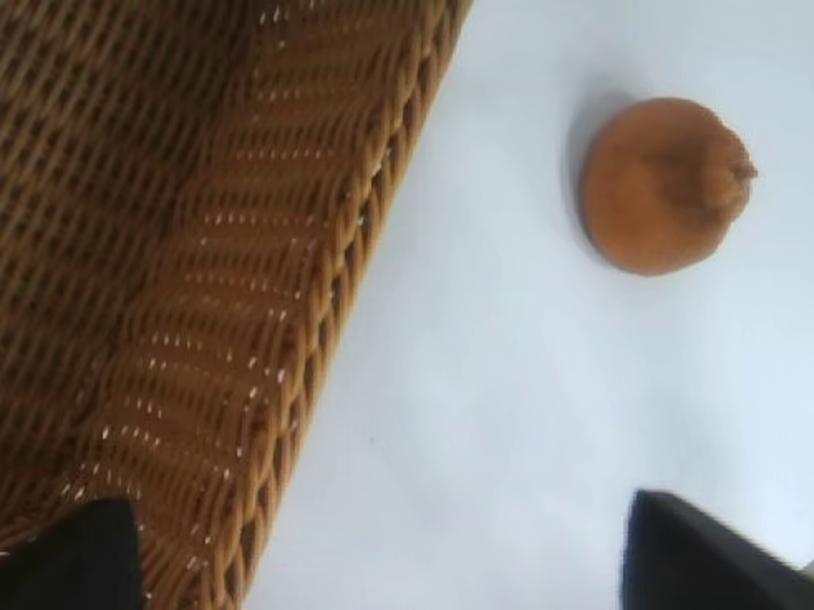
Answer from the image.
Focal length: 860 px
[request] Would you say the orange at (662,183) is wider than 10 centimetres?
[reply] no
